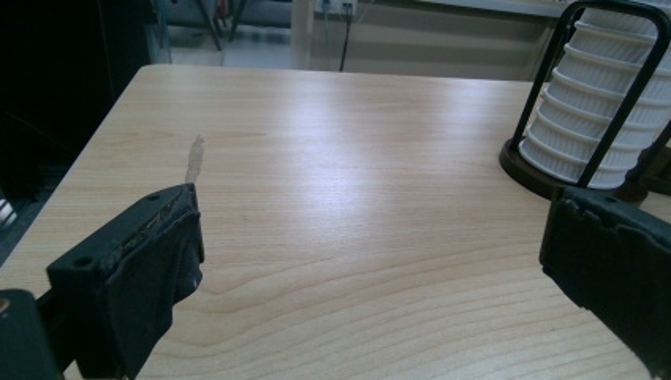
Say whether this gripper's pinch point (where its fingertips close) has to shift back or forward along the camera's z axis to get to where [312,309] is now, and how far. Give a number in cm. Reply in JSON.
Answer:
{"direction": "forward", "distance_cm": 4.0}

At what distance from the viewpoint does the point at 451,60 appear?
1.666 m

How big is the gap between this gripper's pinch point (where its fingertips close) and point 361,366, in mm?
65

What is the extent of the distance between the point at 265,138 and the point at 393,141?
4.43 inches

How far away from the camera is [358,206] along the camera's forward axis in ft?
0.725

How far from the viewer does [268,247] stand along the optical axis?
0.181 metres

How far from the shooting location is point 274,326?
144mm

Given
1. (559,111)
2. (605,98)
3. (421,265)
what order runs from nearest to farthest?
(421,265)
(605,98)
(559,111)

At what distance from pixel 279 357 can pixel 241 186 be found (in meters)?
0.120

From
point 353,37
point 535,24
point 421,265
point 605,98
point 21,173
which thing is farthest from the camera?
point 535,24

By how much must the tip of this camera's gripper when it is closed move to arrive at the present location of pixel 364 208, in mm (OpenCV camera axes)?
(9, 4, 107)

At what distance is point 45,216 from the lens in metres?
0.181

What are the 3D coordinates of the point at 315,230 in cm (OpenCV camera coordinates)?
(-1.1, 2.3, 19.7)

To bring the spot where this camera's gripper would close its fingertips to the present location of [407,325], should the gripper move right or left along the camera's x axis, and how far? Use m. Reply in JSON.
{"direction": "right", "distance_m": 0.022}

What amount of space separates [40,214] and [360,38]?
150.7 centimetres

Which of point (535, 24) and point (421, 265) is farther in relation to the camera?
point (535, 24)

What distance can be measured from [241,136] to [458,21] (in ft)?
5.268

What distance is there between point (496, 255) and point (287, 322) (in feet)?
0.411

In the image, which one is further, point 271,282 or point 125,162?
point 125,162

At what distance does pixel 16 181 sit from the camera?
1.064m

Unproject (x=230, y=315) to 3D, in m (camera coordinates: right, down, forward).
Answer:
(-0.045, 0.053, 0.146)

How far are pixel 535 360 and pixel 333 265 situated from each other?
0.322ft

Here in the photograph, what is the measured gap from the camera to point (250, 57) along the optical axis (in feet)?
9.492

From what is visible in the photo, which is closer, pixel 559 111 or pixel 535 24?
pixel 559 111

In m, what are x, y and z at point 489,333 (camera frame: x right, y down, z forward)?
(0.069, 0.064, 0.153)

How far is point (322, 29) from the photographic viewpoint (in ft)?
4.725

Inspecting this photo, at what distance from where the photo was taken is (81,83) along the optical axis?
3.454 ft
